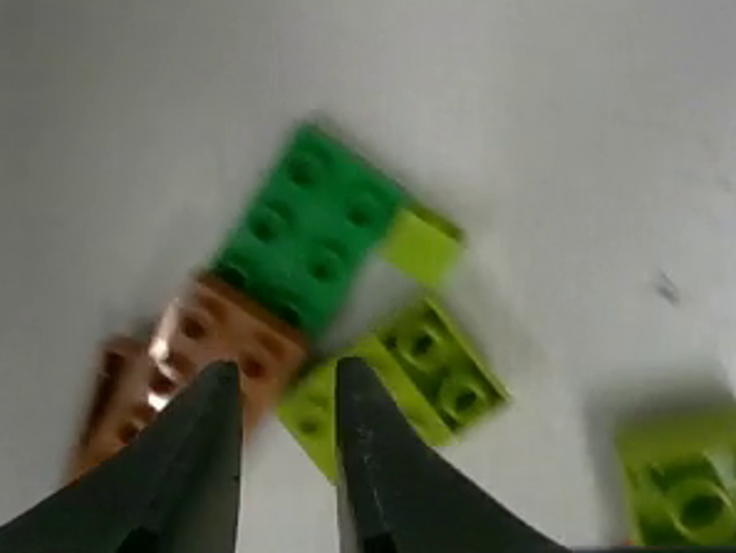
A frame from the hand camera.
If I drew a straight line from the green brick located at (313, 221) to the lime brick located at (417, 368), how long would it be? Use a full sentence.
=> The 3D distance between the green brick located at (313, 221) and the lime brick located at (417, 368) comes to 41mm.
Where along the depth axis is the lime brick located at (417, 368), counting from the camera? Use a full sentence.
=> Relative to the camera, the lime brick located at (417, 368) sits at a depth of 224mm.
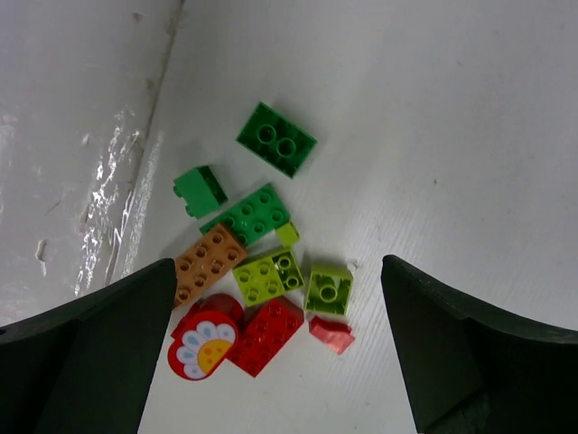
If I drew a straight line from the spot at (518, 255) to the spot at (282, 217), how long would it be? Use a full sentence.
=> The 3D distance between the spot at (518, 255) and the spot at (282, 217) comes to 189mm.
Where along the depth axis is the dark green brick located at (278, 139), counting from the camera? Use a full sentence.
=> Relative to the camera, the dark green brick located at (278, 139) sits at a depth of 247mm.
